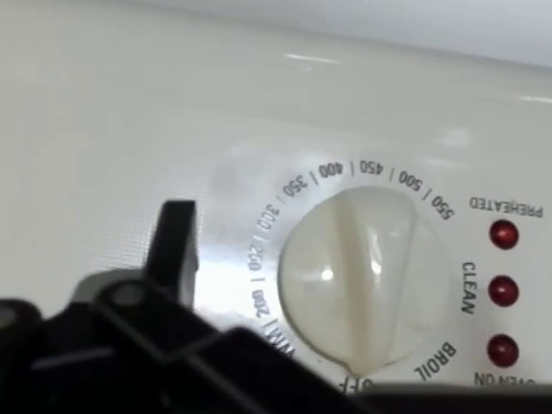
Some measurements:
Grasp planning: width of the knob? Roughly is fine. 0.05 metres
what depth is the knob at
Roughly is fine. 0.21 metres
